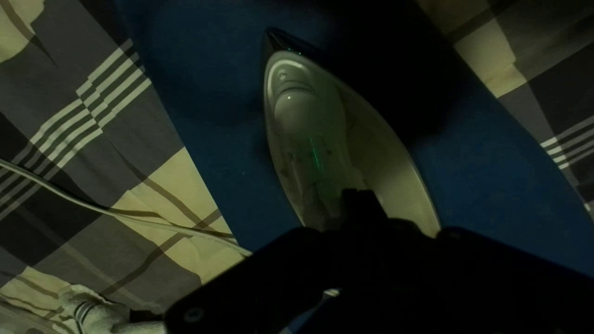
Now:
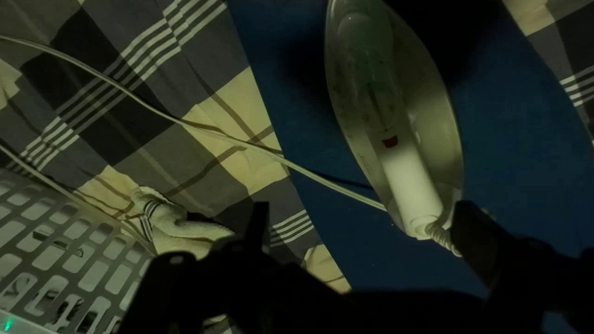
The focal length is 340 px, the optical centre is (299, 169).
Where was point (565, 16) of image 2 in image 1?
[538, 75]
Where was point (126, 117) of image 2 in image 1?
[43, 210]
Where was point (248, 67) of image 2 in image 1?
[183, 148]
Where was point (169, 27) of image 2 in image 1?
[85, 107]
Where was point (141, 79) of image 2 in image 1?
[57, 166]
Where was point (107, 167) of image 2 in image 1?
[27, 267]
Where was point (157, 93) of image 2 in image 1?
[78, 181]
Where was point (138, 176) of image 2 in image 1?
[65, 275]
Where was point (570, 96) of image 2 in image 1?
[553, 159]
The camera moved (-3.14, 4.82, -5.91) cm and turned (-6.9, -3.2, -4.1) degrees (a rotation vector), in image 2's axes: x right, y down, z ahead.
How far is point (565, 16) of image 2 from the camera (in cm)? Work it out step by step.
Match in image 1: (538, 75)
Lens distortion: small
Without the rotation = (538, 75) rotated by (6.9, 3.2, 4.1) degrees = (586, 44)
Shift in y = 44 − 16 = 28 px
Pixels from centre = 44 − 169 = -125 px
Depth = (focal length × move down − pixels from centre × move ahead) ÷ shift = (340 × 4.82 − (-125) × (-5.91)) ÷ 28 = (1638.8 − 738.75) ÷ 28 = 900.05 ÷ 28 = 32.1 cm
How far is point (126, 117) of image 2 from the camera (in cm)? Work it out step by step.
Match in image 1: (43, 210)
Lens distortion: small
Without the rotation = (43, 210) rotated by (6.9, 3.2, 4.1) degrees = (72, 151)
Shift in x = 72 − 126 = -54 px
Pixels from centre = 72 − 299 = -227 px
Depth = (focal length × move right − pixels from centre × move ahead) ÷ shift = (340 × (-3.14) − (-227) × (-5.91)) ÷ (-54) = (-1067.6 − 1341.57) ÷ (-54) = -2409.17 ÷ (-54) = 44.6 cm
